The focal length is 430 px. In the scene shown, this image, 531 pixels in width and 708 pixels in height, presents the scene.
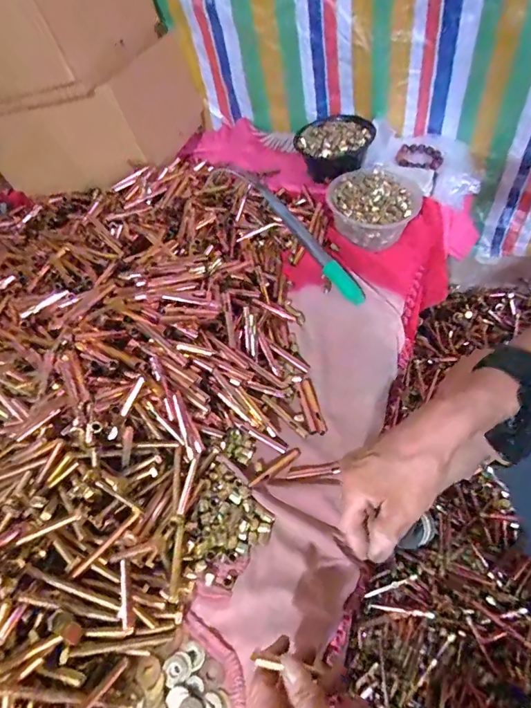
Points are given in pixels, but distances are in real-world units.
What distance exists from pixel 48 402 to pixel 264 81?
32.95 inches

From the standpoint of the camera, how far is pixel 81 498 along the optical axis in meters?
0.481

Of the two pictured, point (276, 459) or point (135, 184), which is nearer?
point (276, 459)

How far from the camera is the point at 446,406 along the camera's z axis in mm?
369

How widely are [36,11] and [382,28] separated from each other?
69.6cm

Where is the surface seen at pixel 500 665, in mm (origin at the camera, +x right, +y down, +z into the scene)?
(378, 500, 684)

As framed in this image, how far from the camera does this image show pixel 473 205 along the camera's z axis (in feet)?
3.390

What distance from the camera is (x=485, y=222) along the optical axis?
1.062 m

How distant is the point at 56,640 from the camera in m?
0.377

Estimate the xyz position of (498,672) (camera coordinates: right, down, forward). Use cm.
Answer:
(37.3, 50.8, 68.0)

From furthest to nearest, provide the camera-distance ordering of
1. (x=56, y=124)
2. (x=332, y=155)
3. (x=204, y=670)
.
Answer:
(x=56, y=124)
(x=332, y=155)
(x=204, y=670)

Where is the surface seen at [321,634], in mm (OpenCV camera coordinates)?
(56, 285, 432)

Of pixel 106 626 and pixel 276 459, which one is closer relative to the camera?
pixel 106 626

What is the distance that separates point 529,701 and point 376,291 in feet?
2.231

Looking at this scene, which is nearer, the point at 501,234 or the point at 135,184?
the point at 135,184

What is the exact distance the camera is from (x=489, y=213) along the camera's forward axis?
1.042 meters

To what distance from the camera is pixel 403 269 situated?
0.781 meters

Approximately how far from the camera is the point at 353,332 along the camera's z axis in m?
0.692

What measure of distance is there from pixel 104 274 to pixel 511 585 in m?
0.882

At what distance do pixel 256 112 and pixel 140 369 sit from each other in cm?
78.1

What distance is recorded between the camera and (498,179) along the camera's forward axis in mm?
973

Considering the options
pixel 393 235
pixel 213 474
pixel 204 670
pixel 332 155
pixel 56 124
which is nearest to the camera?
pixel 204 670

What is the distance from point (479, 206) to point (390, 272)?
1.398ft
